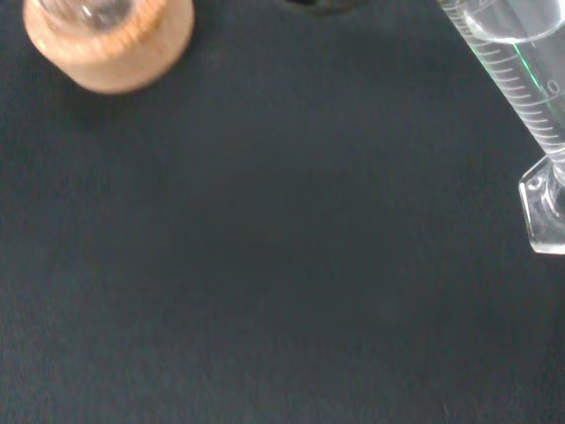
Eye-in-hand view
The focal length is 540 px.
Operator: Could you work out the distance between point [476, 237] and point [386, 347], in inches?
Robot: 2.3
Operator: In the actual world, point [443, 273] is how far from point [42, 200], in inches?
Robot: 7.8
Operator: Checking: how far is point [443, 273] from my camera right now, in inches?
Robot: 8.8
Operator: Please give distance of point [520, 294] from point [424, 223]. Give it in inches.
Robot: 1.8
Operator: Which object lies further away from the lens, point [42, 200] or point [386, 347]?
Robot: point [42, 200]
Operator: camera to point [520, 294] distance pls
Give it in inches.
Robot: 8.5
